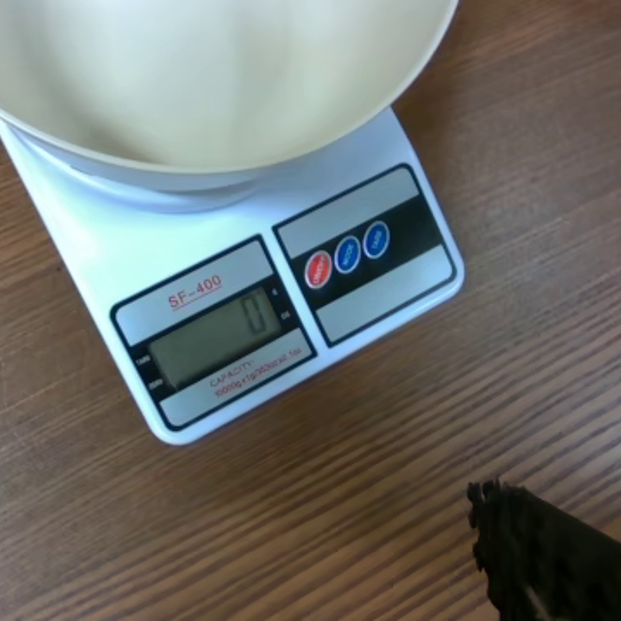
the grey display at [218, 337] sideways correction: 4 mm to the left
the scale at [245, 290] sideways correction: 7 mm to the right
fingers to the scale at [245, 290] forward along the gripper's pointing direction: 134 mm
tool tip to the grey display at [218, 337] along axis: 124 mm
